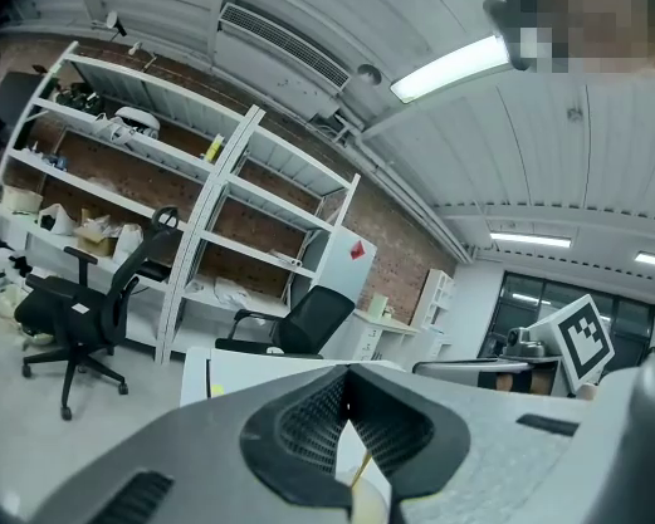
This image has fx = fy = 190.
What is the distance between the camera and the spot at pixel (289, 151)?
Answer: The camera is 1.376 meters from the spot at pixel (289, 151).
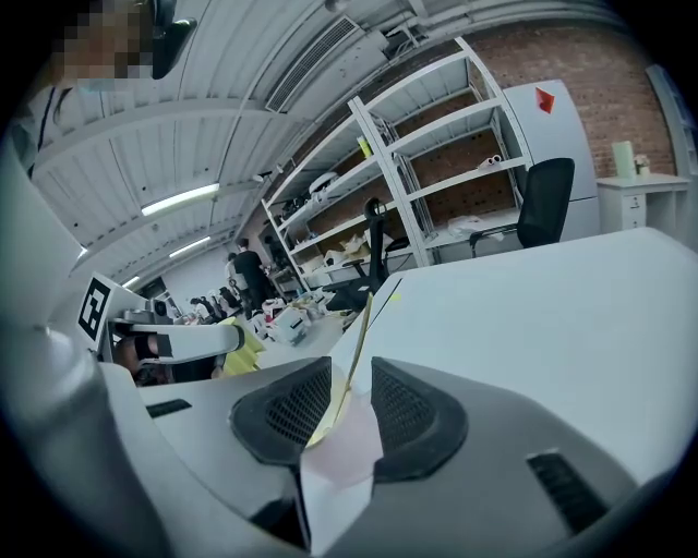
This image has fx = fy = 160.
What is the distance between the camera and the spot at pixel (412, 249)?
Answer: The camera is 1.398 meters from the spot at pixel (412, 249).
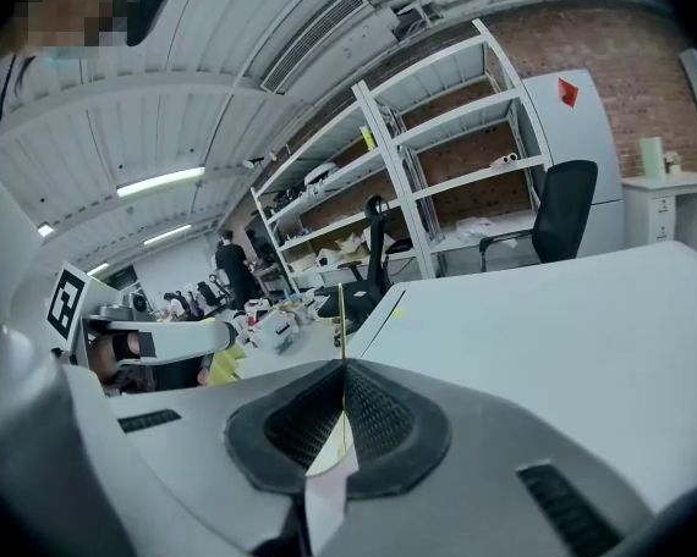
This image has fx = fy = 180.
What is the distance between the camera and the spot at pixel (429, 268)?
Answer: The camera is 1.423 meters from the spot at pixel (429, 268).
